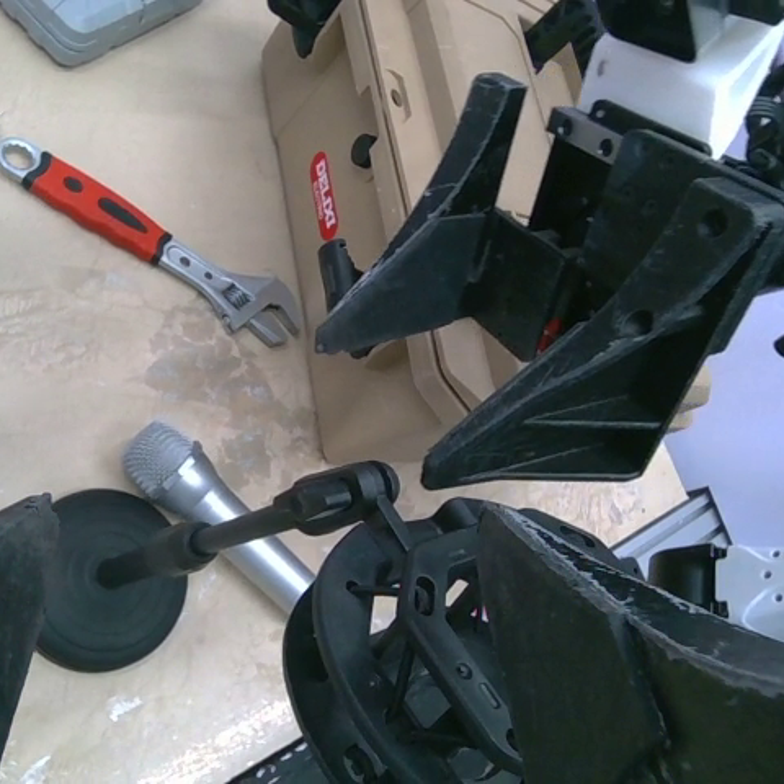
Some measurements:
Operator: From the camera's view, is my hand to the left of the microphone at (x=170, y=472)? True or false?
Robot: False
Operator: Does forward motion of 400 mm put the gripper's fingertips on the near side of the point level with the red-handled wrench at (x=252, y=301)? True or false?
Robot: False
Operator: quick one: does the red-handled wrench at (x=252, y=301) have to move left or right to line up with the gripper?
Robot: right
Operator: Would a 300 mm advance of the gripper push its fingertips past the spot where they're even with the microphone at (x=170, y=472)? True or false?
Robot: True
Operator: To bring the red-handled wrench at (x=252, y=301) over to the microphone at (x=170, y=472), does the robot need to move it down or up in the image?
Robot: down
